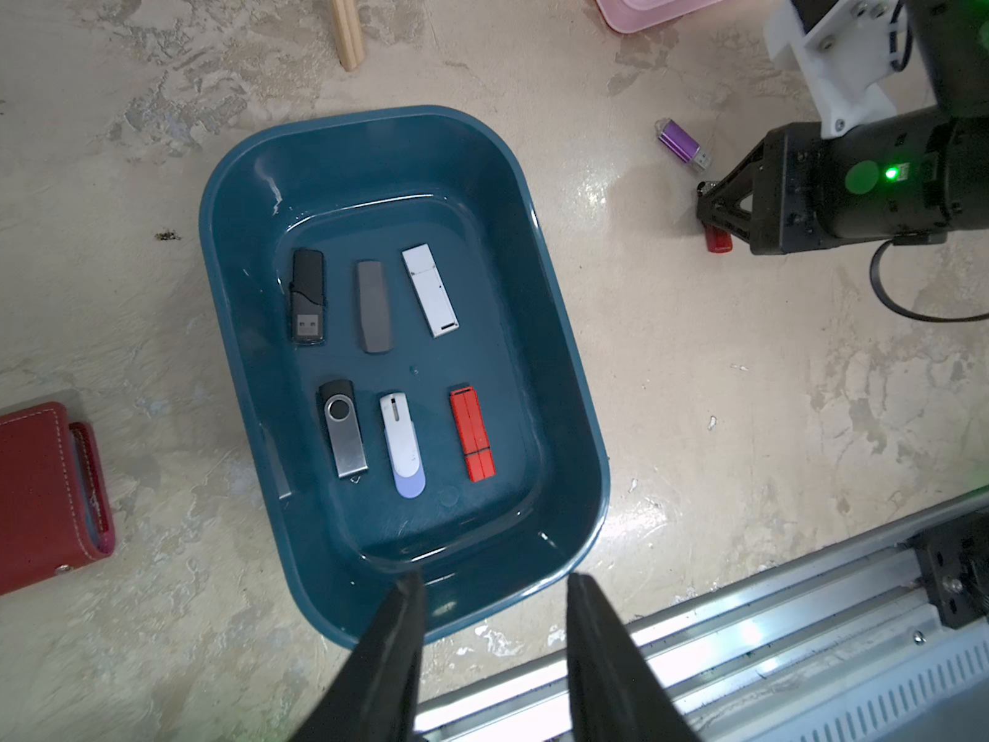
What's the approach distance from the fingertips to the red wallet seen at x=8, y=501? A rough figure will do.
About 9 cm, forward only.

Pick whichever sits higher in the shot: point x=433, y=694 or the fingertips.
In the shot, the fingertips appear higher than point x=433, y=694.

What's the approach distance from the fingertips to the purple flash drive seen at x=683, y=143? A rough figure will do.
About 31 cm, forward only.

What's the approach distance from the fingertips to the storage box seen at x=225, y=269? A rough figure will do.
About 13 cm, forward only.

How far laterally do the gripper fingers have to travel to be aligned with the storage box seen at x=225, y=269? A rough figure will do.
Probably 13 cm left.

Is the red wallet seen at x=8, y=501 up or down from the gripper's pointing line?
In gripper coordinates, pointing straight at the red wallet seen at x=8, y=501 requires the gripper to move down.

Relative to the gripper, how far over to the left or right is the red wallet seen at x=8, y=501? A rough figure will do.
24 cm left to line up with the red wallet seen at x=8, y=501.

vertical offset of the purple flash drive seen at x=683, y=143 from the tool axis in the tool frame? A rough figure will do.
The up/down offset of the purple flash drive seen at x=683, y=143 from the tool axis, in the gripper's frame, is 8 cm up.

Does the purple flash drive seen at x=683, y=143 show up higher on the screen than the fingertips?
Yes.

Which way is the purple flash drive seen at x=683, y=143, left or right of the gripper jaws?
I'm going with right.

